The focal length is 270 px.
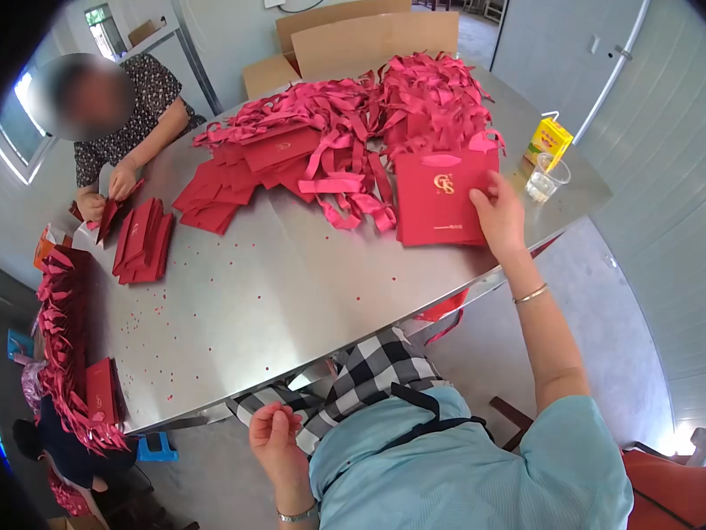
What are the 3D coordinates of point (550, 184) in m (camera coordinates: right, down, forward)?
(0.372, -0.162, 0.401)

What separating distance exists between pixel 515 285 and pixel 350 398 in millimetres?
348

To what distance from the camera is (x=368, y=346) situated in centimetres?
50.8

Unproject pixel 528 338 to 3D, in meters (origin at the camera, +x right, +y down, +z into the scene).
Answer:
(0.236, 0.098, 0.300)

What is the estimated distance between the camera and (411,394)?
0.405 m

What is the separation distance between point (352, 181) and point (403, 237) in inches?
4.65

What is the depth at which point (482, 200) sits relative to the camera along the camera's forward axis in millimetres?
356

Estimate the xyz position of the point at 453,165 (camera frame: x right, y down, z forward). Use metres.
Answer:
(0.149, -0.154, 0.374)

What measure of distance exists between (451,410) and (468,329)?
0.762m

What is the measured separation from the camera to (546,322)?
27.6 cm

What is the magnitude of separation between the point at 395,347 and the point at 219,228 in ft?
1.310

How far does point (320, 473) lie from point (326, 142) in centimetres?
54.1

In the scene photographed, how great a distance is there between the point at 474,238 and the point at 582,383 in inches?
10.41

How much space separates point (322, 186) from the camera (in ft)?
1.354

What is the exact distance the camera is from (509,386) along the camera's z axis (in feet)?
3.081

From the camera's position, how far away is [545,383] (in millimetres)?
257

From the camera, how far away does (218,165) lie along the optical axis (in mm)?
473

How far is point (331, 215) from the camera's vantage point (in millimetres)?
422
